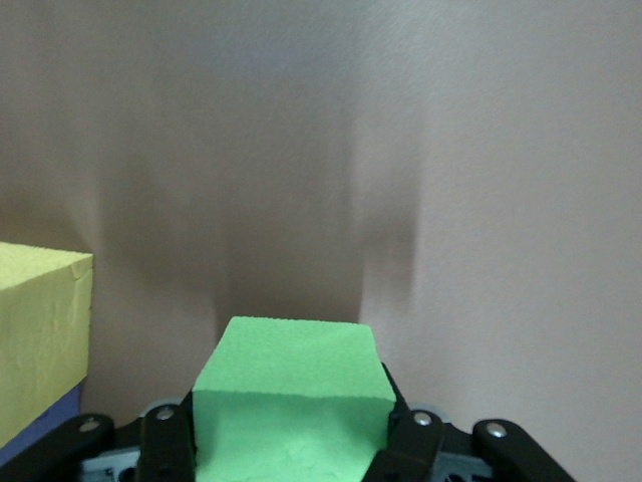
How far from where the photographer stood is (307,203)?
180mm

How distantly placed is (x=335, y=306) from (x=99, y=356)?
12.1cm

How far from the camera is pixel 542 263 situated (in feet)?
0.608

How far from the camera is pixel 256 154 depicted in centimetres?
17.7

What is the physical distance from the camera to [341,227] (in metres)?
0.182

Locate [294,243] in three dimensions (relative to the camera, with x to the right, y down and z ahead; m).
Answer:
(-0.014, -0.001, 0.184)

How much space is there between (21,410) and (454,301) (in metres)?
0.189

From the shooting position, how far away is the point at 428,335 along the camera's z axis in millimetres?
191

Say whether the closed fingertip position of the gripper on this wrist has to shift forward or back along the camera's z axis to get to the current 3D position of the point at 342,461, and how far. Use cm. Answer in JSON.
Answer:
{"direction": "back", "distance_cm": 5.0}

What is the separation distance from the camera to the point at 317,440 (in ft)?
0.370

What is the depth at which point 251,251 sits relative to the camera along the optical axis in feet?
0.604

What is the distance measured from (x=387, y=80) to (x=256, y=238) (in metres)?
0.093

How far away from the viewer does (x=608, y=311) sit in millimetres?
189

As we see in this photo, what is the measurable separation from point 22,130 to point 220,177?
9.1cm

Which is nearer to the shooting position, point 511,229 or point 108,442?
point 108,442

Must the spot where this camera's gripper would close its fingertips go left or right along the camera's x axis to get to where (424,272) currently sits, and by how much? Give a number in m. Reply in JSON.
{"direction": "right", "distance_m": 0.058}

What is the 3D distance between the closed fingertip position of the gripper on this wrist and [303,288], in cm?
4.7

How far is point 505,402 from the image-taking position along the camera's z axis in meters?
0.197

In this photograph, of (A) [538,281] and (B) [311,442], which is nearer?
(B) [311,442]

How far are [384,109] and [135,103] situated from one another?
111 millimetres

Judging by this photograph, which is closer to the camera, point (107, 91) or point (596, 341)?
point (107, 91)

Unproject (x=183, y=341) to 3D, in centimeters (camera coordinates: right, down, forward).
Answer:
(-7.0, 4.8, 19.1)

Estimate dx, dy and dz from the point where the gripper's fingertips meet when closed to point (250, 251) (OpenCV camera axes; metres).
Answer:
(-0.025, -0.059, 0.020)

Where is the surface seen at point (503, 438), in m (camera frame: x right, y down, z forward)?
(0.048, 0.051, 0.103)

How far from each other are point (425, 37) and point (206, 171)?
0.114 m

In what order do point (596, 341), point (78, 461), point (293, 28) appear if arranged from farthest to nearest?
point (596, 341)
point (293, 28)
point (78, 461)

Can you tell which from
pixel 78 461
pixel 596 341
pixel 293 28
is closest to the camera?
pixel 78 461
